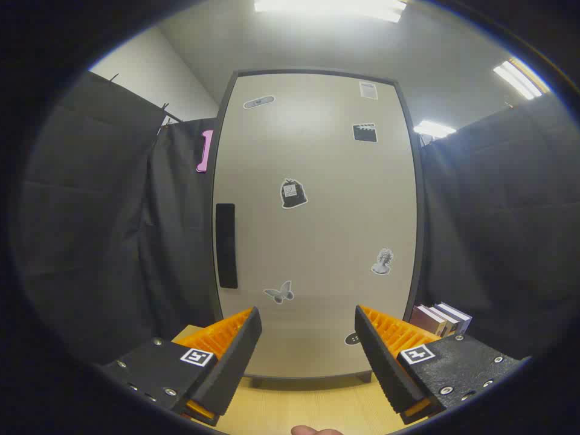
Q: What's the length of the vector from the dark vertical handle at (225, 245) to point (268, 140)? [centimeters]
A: About 20.3 centimeters.
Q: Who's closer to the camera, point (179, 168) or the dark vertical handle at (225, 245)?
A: The dark vertical handle at (225, 245).
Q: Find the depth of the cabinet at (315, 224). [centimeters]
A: About 29.8 centimeters.
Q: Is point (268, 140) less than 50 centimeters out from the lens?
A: Yes.
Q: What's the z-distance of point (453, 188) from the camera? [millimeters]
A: About 766 millimeters.
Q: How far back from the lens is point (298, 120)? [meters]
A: About 0.302 meters.
